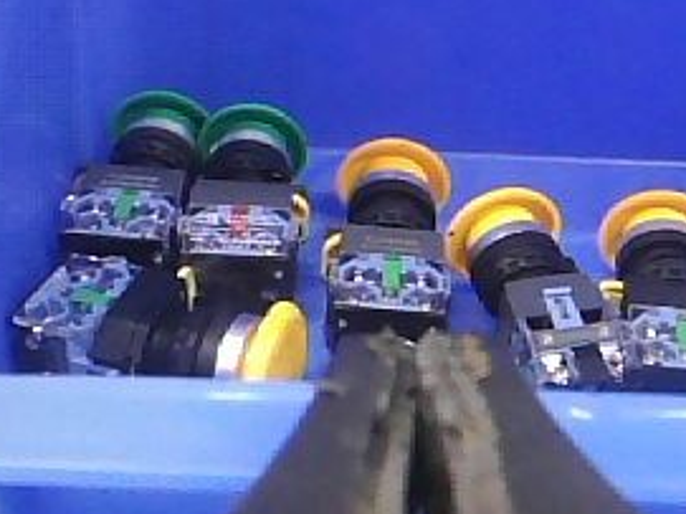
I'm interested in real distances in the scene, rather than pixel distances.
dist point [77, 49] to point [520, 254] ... 161 mm
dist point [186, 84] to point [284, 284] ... 105 mm
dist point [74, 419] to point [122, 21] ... 304 mm
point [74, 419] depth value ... 145 mm
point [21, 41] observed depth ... 357 mm
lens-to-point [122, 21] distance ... 429 mm
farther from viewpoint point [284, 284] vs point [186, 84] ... point [186, 84]
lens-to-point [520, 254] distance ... 367 mm
